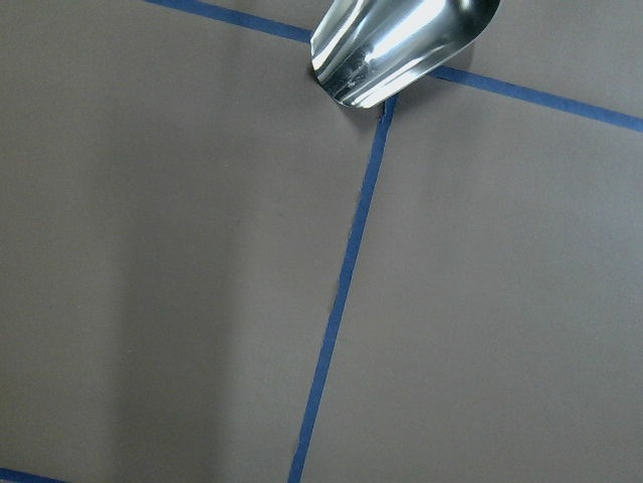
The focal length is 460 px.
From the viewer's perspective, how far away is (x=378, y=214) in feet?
1.221

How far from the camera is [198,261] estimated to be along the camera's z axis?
37.0 centimetres

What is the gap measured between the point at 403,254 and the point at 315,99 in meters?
0.141

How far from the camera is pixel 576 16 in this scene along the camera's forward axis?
363 millimetres

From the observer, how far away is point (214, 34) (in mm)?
355

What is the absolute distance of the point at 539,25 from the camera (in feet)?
1.190

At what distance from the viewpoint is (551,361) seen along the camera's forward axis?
1.273 ft

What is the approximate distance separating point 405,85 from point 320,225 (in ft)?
0.404

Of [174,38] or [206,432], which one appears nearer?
[174,38]

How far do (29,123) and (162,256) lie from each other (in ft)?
0.467

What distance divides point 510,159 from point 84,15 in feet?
1.140

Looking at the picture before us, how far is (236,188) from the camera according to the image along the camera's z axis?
0.366 metres

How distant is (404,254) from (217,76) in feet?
0.662

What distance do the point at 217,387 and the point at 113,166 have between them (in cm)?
19.5

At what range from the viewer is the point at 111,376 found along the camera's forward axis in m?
0.376

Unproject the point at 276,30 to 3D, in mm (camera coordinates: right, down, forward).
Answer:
(-35, -160, 357)

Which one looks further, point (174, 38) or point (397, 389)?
point (397, 389)

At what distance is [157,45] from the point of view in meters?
0.354

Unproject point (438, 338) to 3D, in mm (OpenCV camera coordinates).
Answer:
(95, 81, 383)

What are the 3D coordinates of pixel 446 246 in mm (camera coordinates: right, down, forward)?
(100, 5, 376)

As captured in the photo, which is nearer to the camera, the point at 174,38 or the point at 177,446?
the point at 174,38
